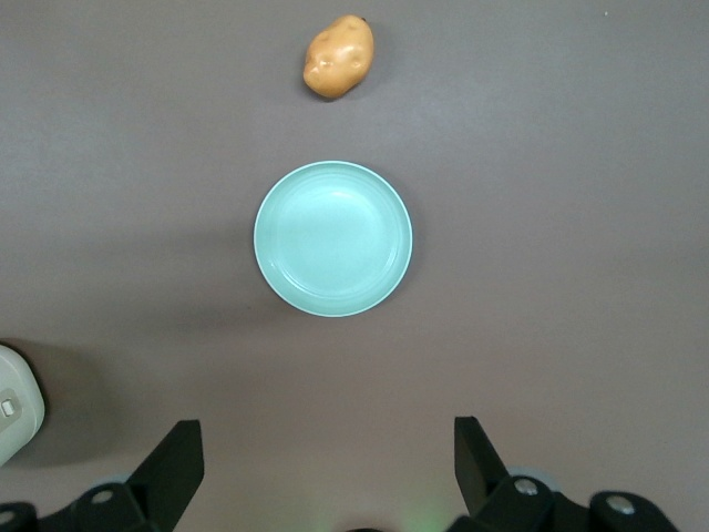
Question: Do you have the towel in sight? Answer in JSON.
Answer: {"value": false}

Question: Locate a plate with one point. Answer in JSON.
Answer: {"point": [332, 238]}

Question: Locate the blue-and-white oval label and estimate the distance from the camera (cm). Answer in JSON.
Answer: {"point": null, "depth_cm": null}

